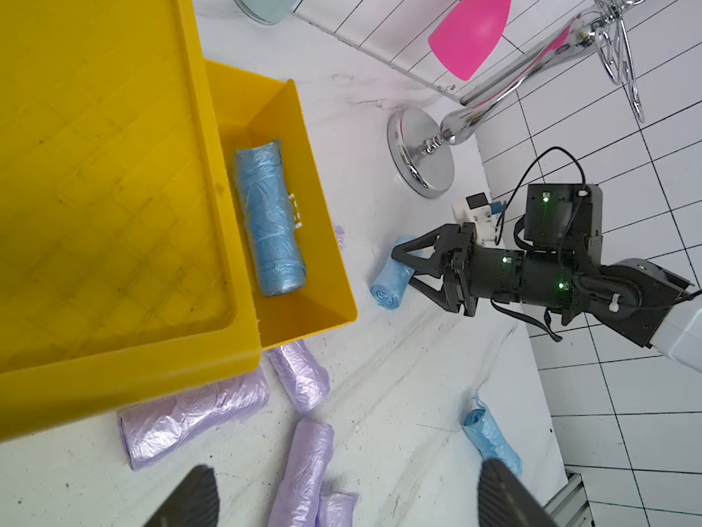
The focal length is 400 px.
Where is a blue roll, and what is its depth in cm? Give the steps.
Location: (257, 166)
Opposite edges: (254, 148), (284, 293)
Size in the image = sqrt((284 - 254)^2 + (293 - 148)^2) = 148 px
Actual size: about 10.6 cm
Depth = focal length * actual size / size in the image = 400 * 10.6 / 148 = 28.6 cm
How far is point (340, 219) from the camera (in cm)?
50.4
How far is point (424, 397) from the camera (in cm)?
51.3
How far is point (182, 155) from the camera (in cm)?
13.9
